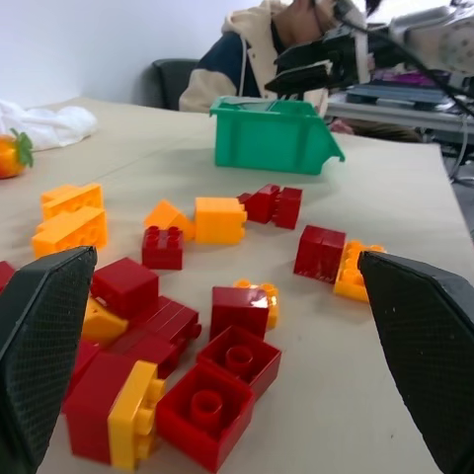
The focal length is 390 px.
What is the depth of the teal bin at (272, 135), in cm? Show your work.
True size ~ 16.1 cm
Endpoints: (216, 132), (334, 139)
Apparent size = sqrt((334 - 216)**2 + (139 - 132)**2) = 118 px
Distance from the camera = focal length * true size / apparent size = 390 * 16.1 / 118 = 53.2 cm
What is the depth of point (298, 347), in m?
0.234
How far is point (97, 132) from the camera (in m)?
0.709
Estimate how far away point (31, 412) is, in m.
0.065
